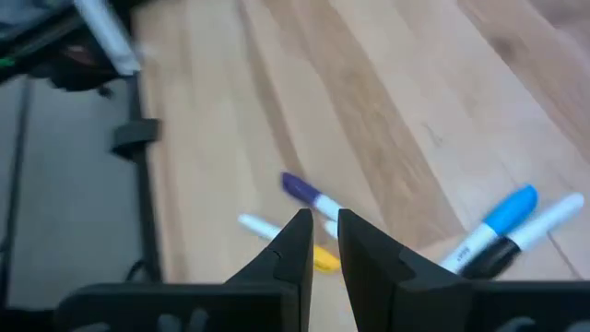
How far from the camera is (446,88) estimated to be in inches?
9.33

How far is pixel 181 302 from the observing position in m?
0.036

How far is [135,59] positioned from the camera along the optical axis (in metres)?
0.352

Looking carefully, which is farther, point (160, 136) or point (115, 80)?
point (115, 80)

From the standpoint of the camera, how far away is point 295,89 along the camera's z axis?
279 mm

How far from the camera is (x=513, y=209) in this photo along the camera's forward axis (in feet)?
0.609

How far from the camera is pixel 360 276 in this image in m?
0.079

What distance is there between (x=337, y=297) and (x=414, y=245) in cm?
6.4

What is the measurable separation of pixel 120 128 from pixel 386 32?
0.934 feet

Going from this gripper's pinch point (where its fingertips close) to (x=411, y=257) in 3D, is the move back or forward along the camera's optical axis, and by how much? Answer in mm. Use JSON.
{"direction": "back", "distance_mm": 41}

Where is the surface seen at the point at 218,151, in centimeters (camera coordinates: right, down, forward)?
(-7.3, -1.5, 28.0)

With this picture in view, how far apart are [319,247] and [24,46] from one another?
494 mm

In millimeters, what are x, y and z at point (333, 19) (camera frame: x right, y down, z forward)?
(37, -146, 295)

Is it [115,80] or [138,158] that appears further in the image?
[115,80]

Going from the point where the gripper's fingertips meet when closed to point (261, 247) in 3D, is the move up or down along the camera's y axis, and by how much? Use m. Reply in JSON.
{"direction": "down", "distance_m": 0.045}

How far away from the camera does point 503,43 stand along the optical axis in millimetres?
236

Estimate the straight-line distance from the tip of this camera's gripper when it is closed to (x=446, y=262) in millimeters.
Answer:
124

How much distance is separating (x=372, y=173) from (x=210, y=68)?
0.683ft

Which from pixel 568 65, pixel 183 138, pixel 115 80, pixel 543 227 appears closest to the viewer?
pixel 543 227

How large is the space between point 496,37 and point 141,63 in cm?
36.8

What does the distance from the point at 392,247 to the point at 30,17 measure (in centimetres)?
59.2

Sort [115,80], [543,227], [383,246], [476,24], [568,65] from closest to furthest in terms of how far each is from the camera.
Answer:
[383,246], [543,227], [568,65], [476,24], [115,80]

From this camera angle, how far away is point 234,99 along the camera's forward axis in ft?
0.972

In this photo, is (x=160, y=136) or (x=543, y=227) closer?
(x=543, y=227)

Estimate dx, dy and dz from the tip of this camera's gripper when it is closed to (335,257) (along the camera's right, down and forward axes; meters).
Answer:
(0.017, 0.046, 0.103)

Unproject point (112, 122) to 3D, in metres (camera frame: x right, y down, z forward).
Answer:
(-0.207, -0.051, 0.335)

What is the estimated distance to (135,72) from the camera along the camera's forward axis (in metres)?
0.355
